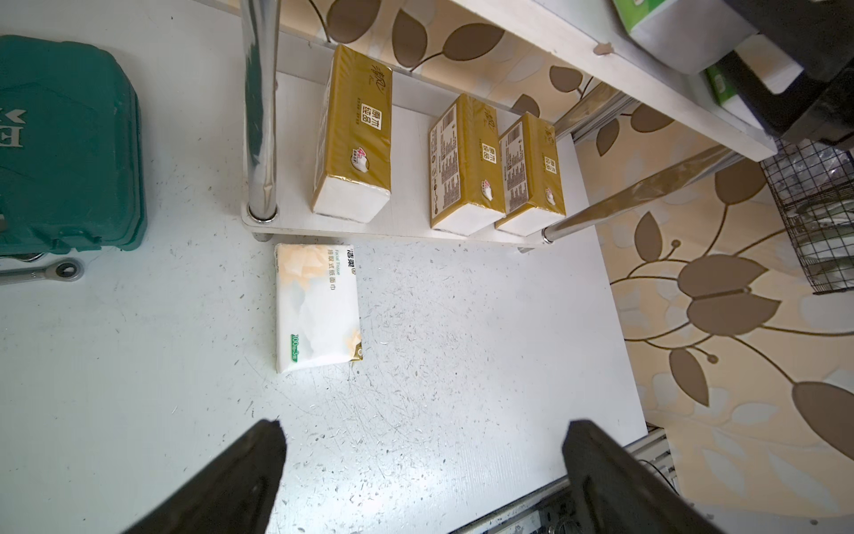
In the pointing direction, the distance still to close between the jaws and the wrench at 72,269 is 19 centimetres.
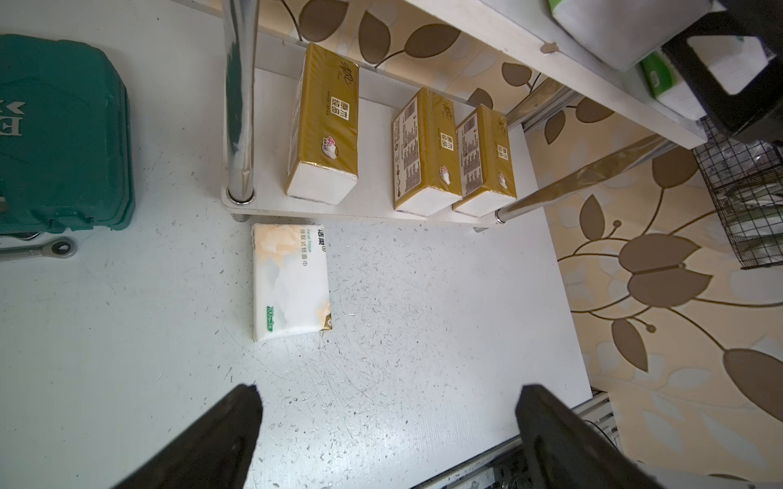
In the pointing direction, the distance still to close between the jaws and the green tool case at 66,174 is 20 centimetres.
